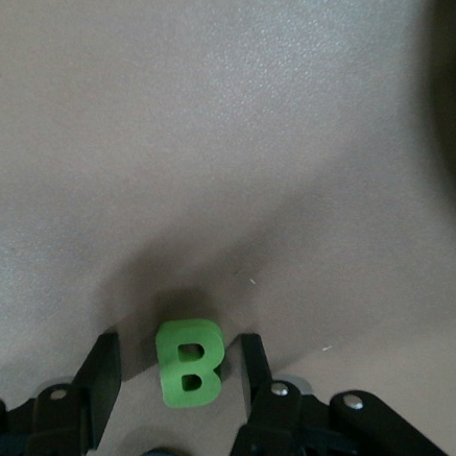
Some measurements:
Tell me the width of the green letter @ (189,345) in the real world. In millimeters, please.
23 mm

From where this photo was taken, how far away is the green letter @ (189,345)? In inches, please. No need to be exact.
6 in

